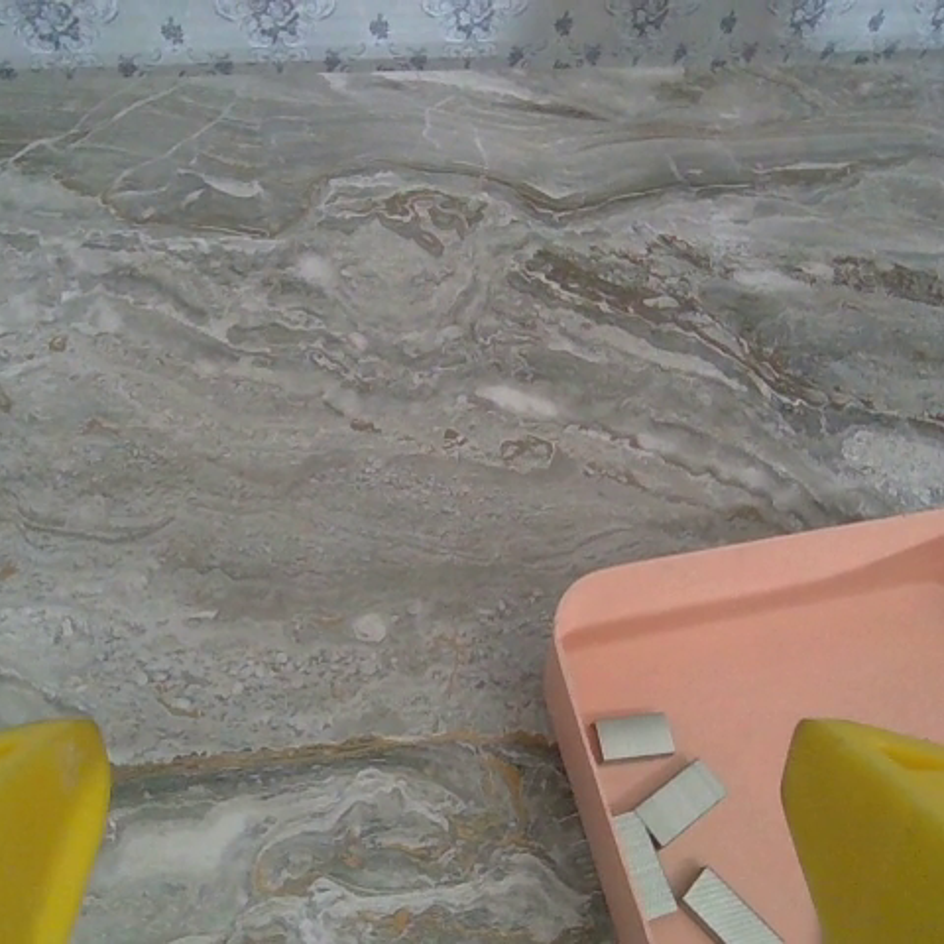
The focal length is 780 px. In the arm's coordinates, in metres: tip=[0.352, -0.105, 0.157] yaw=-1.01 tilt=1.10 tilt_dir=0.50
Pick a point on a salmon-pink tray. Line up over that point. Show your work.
Salmon-pink tray: pixel (903, 624)
Where the gripper would land: (388, 921)
Error right in the image ~ 0.178 m
Error up in the image ~ 0.093 m
Image right, in the arm's axes = (cos(yaw), sin(yaw)) = (cos(-1.01), sin(-1.01)) = (0.532, -0.847)
Image up, in the arm's axes = (-sin(yaw), cos(yaw)) = (0.847, 0.532)
Move = error right * image right + error up * image up = 0.178 * (0.532, -0.847) + 0.093 * (0.847, 0.532) = (0.173, -0.101) m
New position = tip + move = (0.352, -0.105) + (0.173, -0.101) = (0.525, -0.206) m
Distance to move = sqrt(0.173**2 + (-0.101)**2) = 0.200 m
Already lined up (within 0.02 m)? 0.200 >= 0.02, so no
